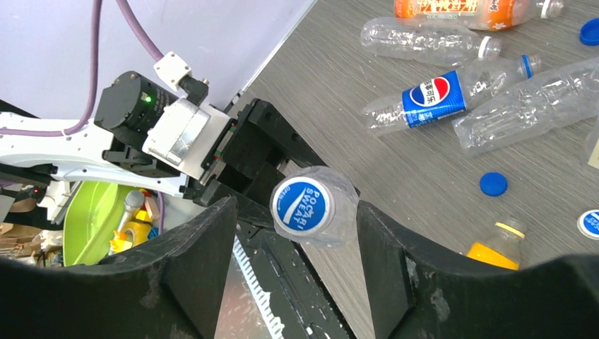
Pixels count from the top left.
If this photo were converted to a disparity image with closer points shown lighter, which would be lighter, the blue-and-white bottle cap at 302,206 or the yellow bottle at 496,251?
the blue-and-white bottle cap
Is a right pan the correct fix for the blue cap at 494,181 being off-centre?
yes
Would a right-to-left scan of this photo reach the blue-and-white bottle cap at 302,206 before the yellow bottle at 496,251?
no
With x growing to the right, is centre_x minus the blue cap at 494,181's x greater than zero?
no
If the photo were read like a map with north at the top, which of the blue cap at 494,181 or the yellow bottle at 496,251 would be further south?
the yellow bottle
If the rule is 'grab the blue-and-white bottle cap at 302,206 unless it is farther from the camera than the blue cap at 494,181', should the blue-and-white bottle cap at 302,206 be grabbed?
yes
